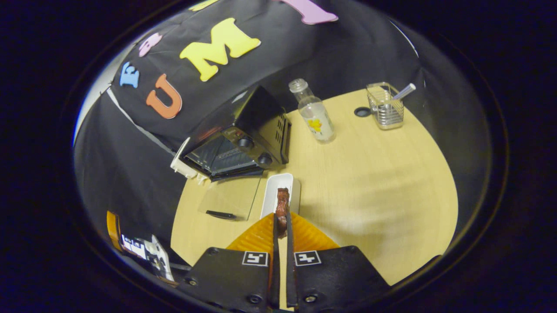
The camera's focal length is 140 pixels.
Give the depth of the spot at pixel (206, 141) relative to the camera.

33 cm

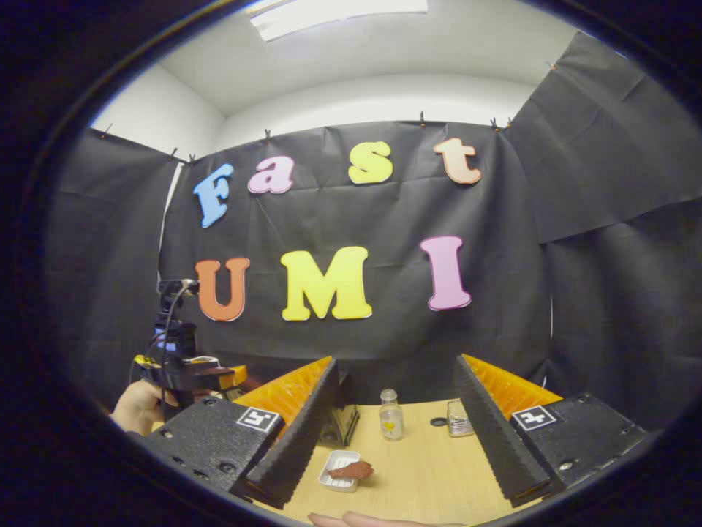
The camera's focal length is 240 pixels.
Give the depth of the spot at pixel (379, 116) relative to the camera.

100 cm

